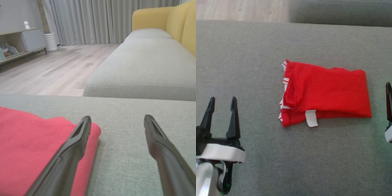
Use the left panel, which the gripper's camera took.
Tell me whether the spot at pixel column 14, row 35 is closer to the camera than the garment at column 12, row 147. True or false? false
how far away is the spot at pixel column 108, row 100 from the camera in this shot 36.1cm
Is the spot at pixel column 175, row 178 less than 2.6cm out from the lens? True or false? false
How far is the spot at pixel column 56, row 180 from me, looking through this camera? 6.0cm
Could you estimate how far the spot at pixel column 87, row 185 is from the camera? 15.5cm
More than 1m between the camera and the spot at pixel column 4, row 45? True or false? true
